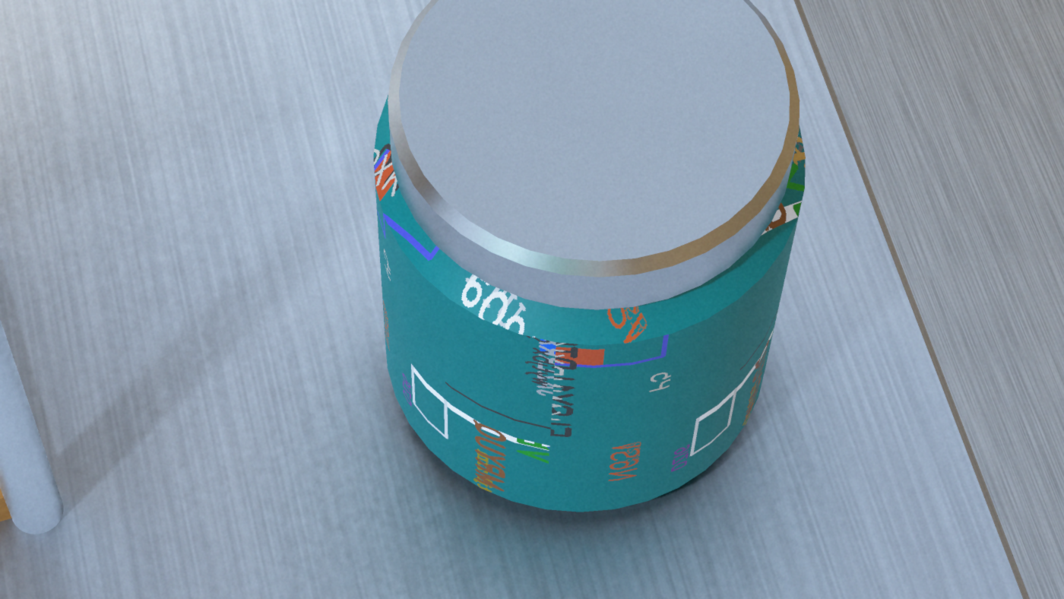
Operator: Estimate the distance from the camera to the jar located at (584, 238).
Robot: around 40.9 cm
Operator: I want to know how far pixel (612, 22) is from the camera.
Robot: around 43.3 cm
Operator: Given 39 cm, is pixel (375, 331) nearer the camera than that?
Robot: no
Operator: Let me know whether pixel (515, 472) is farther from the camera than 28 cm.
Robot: yes
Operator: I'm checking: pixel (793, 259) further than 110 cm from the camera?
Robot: no
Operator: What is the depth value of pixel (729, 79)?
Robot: around 42.7 cm
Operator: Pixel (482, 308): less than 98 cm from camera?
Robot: yes
